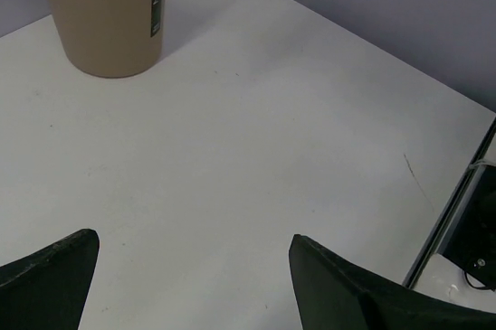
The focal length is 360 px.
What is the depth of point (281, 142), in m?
0.52
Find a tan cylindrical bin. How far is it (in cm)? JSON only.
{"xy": [109, 21], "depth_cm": 45.8}
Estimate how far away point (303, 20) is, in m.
0.69
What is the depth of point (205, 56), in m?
0.60
